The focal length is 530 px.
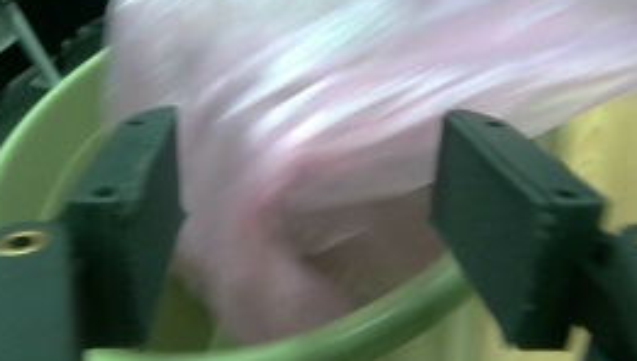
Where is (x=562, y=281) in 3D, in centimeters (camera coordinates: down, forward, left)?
(1.4, 8.1, -3.5)

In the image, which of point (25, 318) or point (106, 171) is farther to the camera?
point (106, 171)

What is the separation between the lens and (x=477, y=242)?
9.6cm

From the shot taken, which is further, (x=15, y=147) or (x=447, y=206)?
(x=15, y=147)

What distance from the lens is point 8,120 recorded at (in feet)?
6.262

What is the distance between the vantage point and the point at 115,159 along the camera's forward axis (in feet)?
0.286

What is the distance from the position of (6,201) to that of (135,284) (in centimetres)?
16.0

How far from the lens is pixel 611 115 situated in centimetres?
43.2

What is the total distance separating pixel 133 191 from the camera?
79 mm

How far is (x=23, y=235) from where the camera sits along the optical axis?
0.236 feet

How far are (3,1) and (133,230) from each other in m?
2.116

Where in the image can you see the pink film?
[359, 8]

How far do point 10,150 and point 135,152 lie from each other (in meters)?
0.161

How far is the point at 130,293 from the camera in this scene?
0.080 m

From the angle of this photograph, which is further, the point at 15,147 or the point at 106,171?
the point at 15,147

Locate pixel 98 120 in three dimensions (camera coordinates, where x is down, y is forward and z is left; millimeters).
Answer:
(-30, 258, 112)

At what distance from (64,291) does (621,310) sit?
0.226ft

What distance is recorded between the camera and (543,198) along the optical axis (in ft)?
0.259
